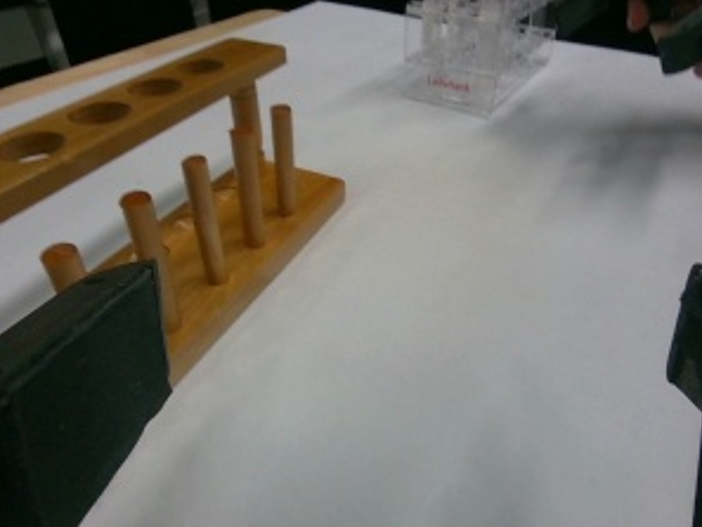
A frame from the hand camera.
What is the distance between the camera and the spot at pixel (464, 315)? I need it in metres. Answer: That's 0.232 m.
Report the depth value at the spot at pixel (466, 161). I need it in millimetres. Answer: It's roughly 347 mm from the lens.
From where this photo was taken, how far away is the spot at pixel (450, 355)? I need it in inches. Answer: About 8.4 in from the camera.
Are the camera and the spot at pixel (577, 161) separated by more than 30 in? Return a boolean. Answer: False
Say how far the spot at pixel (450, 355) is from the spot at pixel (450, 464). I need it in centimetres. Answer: My estimate is 4.9 cm.
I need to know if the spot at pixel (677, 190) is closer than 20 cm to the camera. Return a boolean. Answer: False
